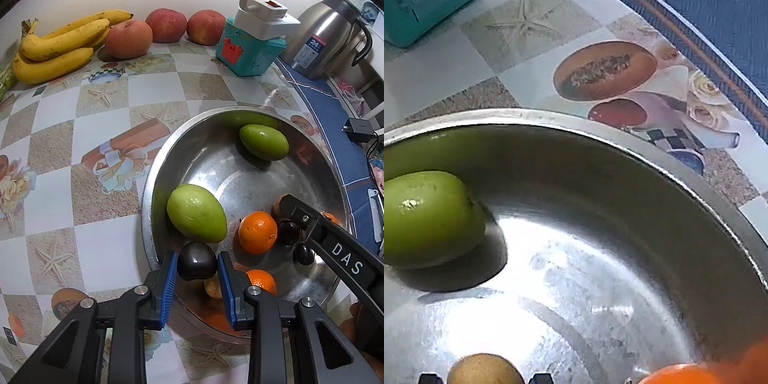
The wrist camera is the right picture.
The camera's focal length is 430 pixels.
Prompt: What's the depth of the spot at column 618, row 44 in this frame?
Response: I'd say 21.6 cm.

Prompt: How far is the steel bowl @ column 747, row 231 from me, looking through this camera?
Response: 12.3 cm.

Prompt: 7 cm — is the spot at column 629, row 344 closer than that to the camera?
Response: no

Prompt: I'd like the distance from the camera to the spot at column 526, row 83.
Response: It's about 20.8 cm away.

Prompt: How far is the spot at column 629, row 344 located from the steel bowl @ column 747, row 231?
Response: ~5.6 cm

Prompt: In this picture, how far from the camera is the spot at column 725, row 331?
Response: Approximately 12.7 cm.

